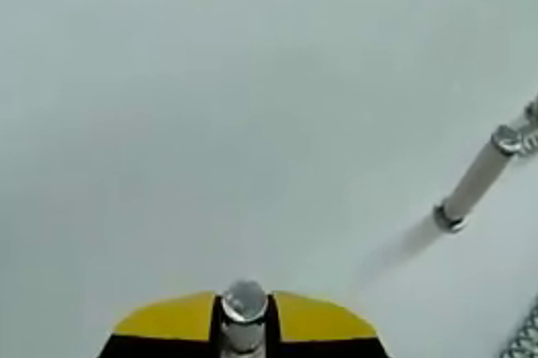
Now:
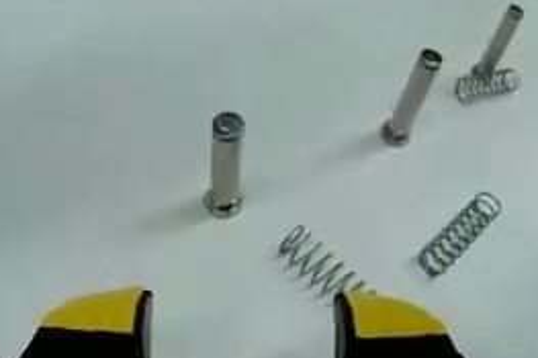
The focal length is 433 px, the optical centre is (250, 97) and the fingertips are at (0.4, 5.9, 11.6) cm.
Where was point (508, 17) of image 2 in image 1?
out of view
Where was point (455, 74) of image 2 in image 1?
[509, 126]
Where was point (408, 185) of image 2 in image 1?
[471, 277]
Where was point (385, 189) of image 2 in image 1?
[448, 286]
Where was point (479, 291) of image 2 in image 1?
out of view
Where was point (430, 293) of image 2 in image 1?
out of view
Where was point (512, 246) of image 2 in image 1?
out of view
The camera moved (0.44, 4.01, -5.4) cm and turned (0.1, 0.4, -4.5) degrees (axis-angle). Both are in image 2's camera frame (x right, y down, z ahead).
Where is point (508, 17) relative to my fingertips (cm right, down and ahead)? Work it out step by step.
Same point in image 1: out of view, so can't triangulate
Estimated depth: about 23.0 cm
Right of the camera: about 15.9 cm
Down from the camera: about -5.0 cm
Offset = (right, down, depth) - fingertips = (15.9, -5.0, 23.0) - (0.4, 5.9, 11.6) = (15.5, -10.9, 11.4) cm
Between the fingers? no
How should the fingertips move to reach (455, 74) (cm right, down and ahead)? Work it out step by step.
Same point in image 1: (509, 126)
Lens distortion: too large to triangulate
Estimated depth: about 26.8 cm
Right of the camera: about 13.7 cm
Down from the camera: about -1.6 cm
Offset = (right, down, depth) - fingertips = (13.7, -1.6, 26.8) - (0.4, 5.9, 11.6) = (13.3, -7.5, 15.2) cm
Between the fingers? no
